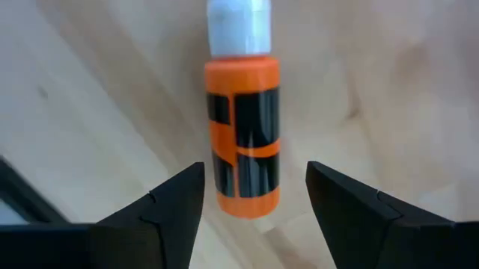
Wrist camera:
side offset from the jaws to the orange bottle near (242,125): 9 millimeters left
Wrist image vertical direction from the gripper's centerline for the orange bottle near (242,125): up
